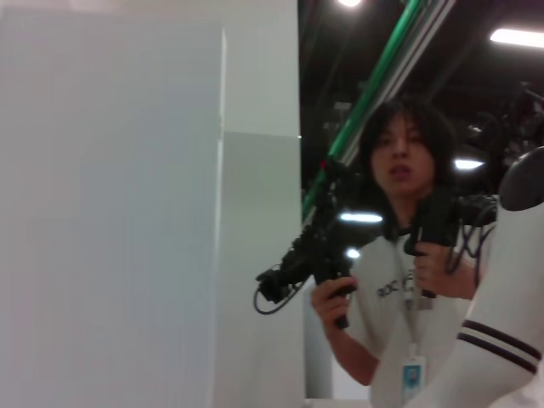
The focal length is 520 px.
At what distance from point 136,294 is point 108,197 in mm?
154

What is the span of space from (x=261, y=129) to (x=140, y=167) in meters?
1.144

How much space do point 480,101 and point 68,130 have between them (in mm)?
4259

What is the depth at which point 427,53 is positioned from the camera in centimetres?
392.0

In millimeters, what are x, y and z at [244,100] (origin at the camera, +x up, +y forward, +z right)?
(396, 1941, -83)

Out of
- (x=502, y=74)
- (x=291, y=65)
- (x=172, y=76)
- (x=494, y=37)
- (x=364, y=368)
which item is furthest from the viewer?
(x=502, y=74)

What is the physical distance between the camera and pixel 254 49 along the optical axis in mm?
2024

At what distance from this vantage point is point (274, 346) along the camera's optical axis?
1653 mm

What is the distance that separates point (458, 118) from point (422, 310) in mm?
3909

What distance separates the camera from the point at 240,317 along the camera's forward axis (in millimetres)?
1671

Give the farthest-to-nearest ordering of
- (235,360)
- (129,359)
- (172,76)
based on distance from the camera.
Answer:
(235,360) → (172,76) → (129,359)

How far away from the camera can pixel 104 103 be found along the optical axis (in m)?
0.834

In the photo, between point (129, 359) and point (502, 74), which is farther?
point (502, 74)

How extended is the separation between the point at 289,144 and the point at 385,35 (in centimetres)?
218.6

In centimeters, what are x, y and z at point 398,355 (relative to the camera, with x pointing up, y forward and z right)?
(-29.3, 102.0, 25.8)

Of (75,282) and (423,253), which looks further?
(423,253)

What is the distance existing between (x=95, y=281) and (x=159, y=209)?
0.451 ft

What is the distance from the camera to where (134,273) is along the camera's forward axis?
74.2 centimetres

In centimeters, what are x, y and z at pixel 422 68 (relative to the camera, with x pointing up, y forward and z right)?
(107.9, 407.4, 122.1)

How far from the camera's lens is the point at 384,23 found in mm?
3638

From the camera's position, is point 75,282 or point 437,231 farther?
point 437,231

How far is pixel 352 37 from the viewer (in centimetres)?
375.4

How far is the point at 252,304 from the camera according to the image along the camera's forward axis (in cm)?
169.0
